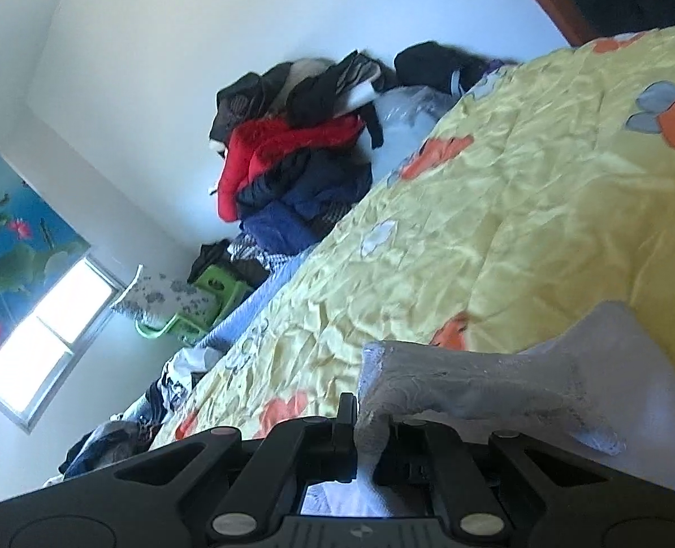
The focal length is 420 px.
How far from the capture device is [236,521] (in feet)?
0.18

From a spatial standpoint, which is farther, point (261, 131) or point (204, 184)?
point (204, 184)

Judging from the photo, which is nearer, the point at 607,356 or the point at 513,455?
the point at 513,455

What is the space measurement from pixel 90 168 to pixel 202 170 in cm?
101.7

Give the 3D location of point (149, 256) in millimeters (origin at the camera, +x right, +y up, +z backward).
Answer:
(-1269, 130, -2652)

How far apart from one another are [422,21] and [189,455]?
1.97 metres

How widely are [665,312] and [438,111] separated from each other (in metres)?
1.48

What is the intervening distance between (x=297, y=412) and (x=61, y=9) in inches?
118.01

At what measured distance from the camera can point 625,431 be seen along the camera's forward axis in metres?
0.11

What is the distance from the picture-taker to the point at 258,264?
256.9 centimetres

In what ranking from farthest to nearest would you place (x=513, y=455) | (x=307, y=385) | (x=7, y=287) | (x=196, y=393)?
(x=7, y=287), (x=196, y=393), (x=307, y=385), (x=513, y=455)

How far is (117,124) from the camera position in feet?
7.80

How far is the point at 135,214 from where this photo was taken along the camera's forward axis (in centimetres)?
274.4

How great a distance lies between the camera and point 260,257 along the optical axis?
1755 millimetres

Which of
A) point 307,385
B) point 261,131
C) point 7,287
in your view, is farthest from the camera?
point 7,287

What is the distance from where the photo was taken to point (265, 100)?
159.1cm

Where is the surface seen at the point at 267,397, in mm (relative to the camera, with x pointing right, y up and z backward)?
(-77, -133, -439)

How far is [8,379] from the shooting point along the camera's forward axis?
1.69 meters

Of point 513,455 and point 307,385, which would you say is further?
point 307,385

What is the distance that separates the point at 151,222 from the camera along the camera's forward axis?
110.11 inches

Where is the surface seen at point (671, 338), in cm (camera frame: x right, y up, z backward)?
(13.8, -2.4, -13.2)

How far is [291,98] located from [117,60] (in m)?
1.39

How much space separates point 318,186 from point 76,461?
3.786ft
